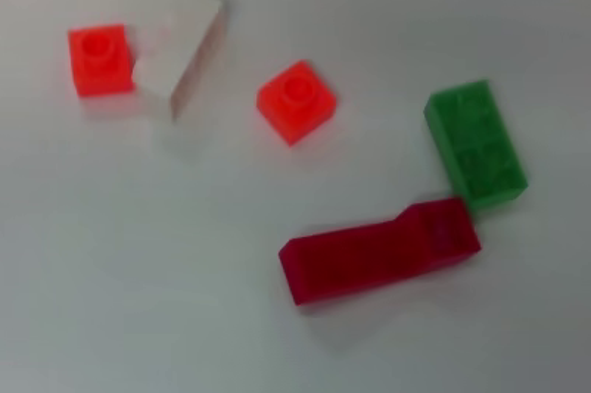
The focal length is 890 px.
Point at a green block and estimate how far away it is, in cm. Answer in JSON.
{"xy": [472, 139], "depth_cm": 22.8}
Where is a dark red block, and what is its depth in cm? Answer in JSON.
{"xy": [338, 264], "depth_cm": 22.1}
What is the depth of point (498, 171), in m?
0.227
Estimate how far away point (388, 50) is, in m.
0.247
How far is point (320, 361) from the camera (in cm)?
22.4
